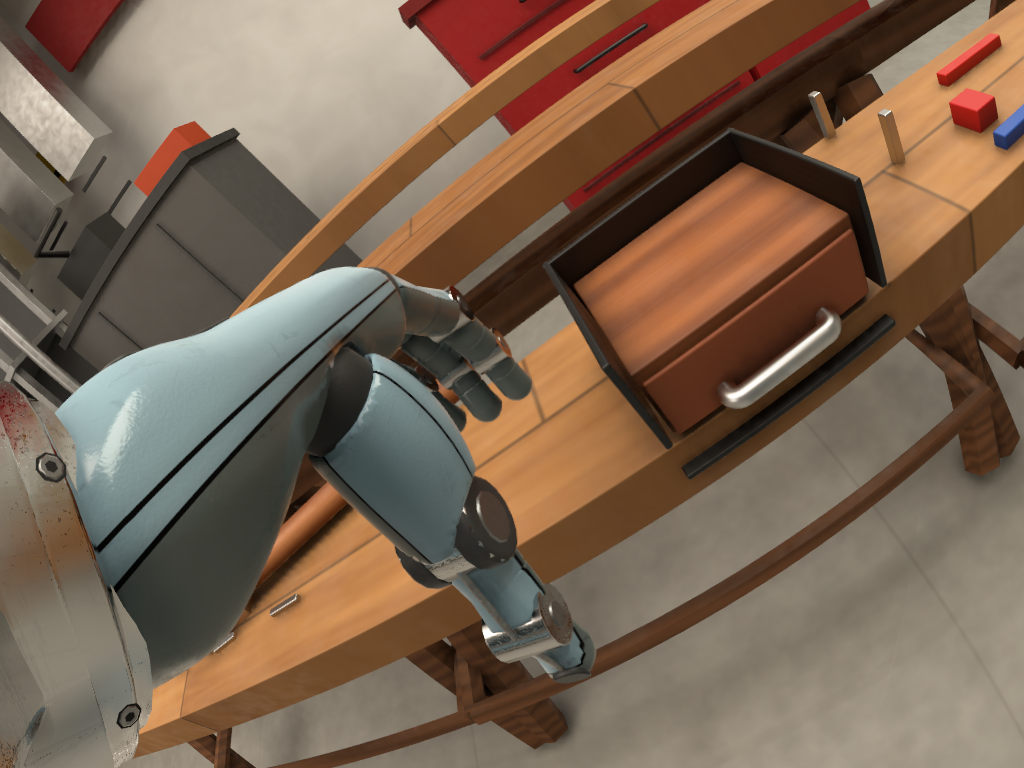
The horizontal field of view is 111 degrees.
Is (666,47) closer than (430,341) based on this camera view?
No

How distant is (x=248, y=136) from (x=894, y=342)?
3385 millimetres

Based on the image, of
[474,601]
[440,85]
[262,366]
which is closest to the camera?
[262,366]

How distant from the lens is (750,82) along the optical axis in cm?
193.9

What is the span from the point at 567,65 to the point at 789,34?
1495 millimetres

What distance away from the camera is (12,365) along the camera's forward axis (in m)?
1.640

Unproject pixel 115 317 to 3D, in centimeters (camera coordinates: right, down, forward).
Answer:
(-179.2, -30.1, 190.4)

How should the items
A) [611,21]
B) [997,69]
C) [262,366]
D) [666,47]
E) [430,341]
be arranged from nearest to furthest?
[262,366] → [430,341] → [997,69] → [666,47] → [611,21]

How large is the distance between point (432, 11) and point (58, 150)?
2.269 meters

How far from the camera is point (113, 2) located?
1856 millimetres

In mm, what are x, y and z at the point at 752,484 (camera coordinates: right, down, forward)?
(615, 257, 1237)

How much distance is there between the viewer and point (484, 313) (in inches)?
34.01

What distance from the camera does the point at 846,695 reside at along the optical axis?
77.7cm

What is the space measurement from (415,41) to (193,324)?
200.8cm

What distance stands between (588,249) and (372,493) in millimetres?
362

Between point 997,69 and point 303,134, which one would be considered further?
point 303,134

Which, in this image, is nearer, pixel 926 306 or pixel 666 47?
pixel 926 306

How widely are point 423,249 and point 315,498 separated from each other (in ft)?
1.138

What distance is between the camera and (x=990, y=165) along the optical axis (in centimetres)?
29.7

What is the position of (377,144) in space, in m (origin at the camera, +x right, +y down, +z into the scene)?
(-0.819, -1.458, 2.916)

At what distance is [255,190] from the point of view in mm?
2016

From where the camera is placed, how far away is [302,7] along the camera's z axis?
2.333 m

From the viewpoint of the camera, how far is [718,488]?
1.298 meters
